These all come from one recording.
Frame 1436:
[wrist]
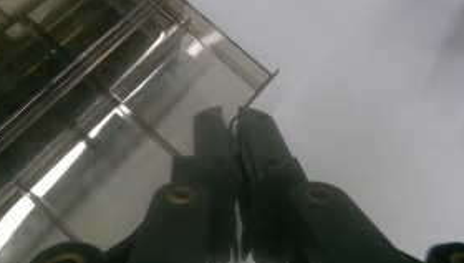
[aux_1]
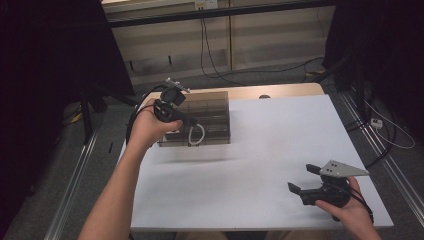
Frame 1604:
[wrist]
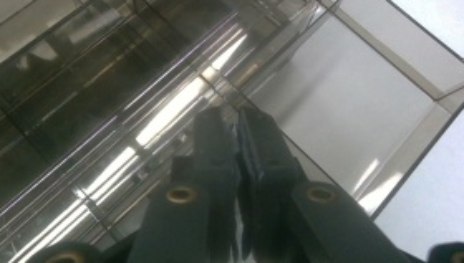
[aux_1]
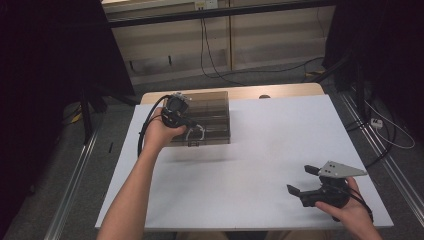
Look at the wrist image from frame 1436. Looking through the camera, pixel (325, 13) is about 36.3 centimetres away.
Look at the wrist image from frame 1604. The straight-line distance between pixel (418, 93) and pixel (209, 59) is 18.1 centimetres.
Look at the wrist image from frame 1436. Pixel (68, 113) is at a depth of 20.7 centimetres.
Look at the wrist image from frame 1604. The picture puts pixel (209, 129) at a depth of 10.0 centimetres.
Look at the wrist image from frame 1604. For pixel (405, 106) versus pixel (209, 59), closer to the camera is pixel (209, 59).
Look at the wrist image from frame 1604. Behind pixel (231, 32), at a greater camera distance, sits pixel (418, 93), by 11.9 centimetres.
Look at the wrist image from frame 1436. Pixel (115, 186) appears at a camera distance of 27.3 centimetres.
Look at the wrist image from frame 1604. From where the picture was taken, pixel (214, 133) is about 9.7 centimetres away.
